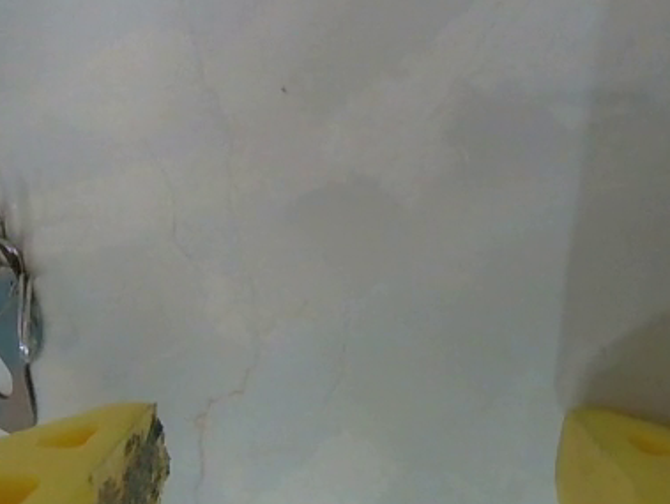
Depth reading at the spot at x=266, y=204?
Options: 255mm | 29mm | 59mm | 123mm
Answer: 123mm
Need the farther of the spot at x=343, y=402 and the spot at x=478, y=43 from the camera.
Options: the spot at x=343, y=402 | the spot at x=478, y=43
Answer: the spot at x=343, y=402
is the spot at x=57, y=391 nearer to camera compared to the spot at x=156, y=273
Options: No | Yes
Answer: No
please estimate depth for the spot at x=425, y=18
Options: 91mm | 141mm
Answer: 91mm
